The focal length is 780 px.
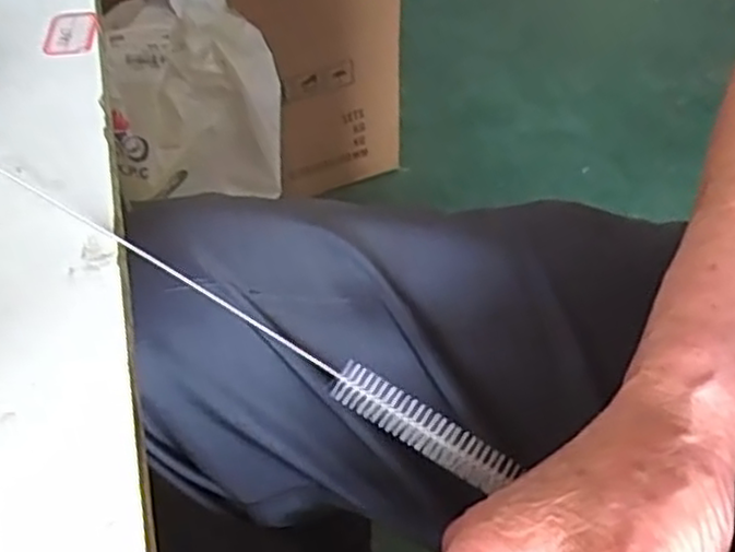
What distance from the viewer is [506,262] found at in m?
0.363

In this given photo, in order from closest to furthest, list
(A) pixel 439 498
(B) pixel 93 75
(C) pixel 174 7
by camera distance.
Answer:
1. (A) pixel 439 498
2. (B) pixel 93 75
3. (C) pixel 174 7

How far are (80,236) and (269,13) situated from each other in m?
0.741

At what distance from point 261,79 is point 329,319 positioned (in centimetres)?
64.6

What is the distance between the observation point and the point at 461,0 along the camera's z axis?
155.7 cm

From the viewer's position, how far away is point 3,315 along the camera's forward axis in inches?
11.40

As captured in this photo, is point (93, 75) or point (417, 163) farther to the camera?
point (417, 163)

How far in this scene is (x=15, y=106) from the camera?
36.8 centimetres

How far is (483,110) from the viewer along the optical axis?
54.04 inches

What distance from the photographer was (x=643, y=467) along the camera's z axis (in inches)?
9.18

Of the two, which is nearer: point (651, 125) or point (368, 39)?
point (368, 39)

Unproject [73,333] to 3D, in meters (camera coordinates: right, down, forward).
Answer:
(-0.107, 0.021, 0.284)

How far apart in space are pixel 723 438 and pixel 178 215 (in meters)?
0.249

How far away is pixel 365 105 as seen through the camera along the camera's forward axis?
1190mm

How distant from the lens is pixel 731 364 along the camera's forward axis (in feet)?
0.843

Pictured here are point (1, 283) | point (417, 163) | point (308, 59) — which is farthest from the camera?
point (417, 163)

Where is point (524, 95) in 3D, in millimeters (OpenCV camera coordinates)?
(281, -321, 1400)

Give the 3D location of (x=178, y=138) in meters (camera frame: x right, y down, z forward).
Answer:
(-0.216, -0.157, 0.896)

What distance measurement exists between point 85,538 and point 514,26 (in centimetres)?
141.7

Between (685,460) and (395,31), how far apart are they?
97.6cm

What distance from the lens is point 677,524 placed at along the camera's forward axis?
0.727 feet

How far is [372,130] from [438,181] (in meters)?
0.160
